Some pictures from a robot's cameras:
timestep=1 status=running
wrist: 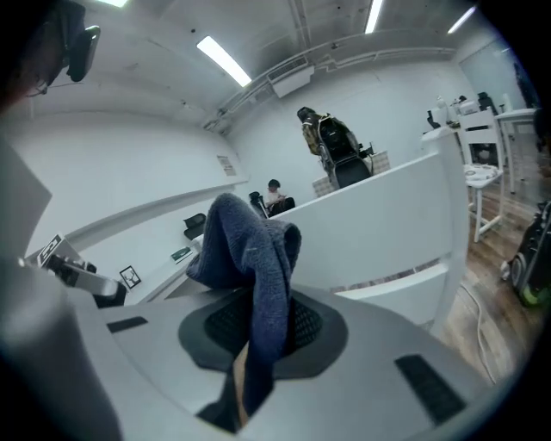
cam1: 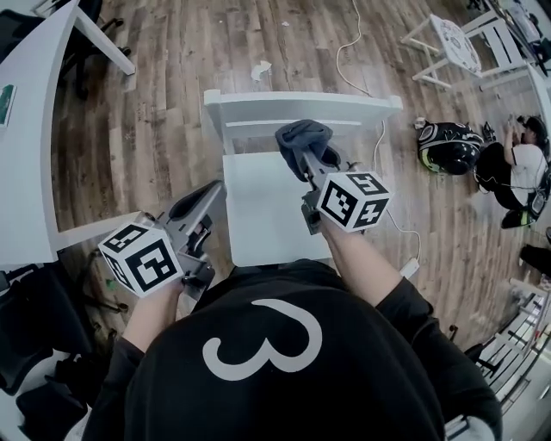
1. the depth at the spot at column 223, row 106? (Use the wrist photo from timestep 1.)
approx. 2.15 m
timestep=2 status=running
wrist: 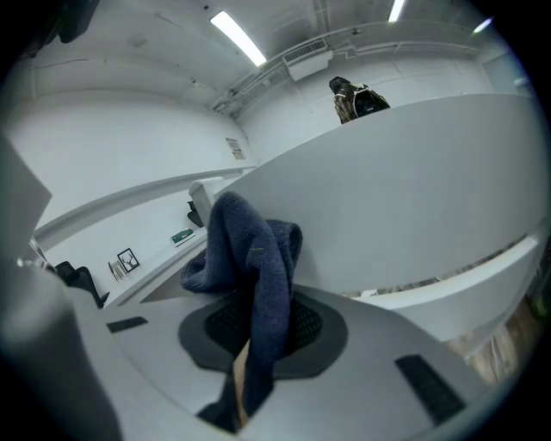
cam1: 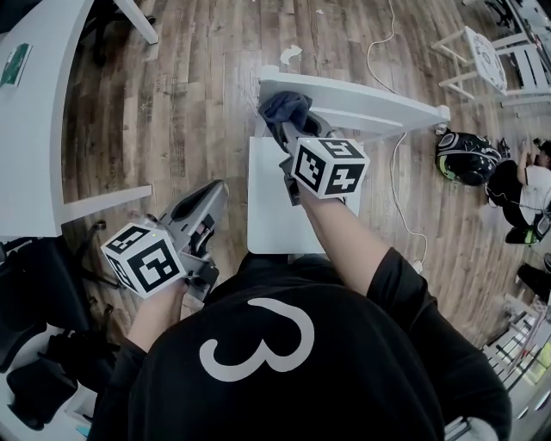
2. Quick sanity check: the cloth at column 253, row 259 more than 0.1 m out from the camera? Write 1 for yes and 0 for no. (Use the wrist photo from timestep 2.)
0
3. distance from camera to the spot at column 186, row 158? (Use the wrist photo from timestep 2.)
approx. 1.61 m
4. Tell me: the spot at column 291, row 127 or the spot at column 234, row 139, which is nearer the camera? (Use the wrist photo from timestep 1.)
the spot at column 291, row 127
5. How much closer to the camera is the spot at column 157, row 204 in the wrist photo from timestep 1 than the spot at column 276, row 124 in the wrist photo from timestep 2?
1.40 m
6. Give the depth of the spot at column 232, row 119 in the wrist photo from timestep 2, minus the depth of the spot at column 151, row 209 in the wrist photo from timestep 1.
1.64 m
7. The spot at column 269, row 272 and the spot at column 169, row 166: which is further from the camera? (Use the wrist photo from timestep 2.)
the spot at column 169, row 166
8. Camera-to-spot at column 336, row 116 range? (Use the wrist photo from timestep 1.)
approx. 2.33 m
